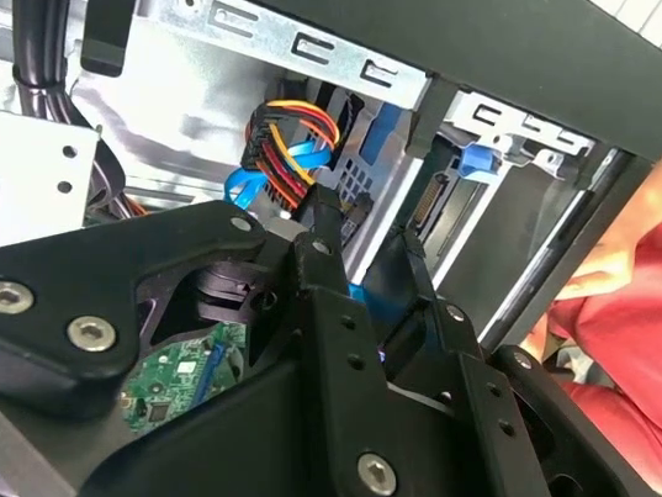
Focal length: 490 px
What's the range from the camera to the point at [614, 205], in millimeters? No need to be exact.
221 mm.
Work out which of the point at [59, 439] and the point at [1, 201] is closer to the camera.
The point at [59, 439].
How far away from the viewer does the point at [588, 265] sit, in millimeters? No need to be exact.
453 mm.
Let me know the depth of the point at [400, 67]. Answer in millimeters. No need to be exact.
141 mm.
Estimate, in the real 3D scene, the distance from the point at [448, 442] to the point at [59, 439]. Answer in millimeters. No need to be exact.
60 mm.
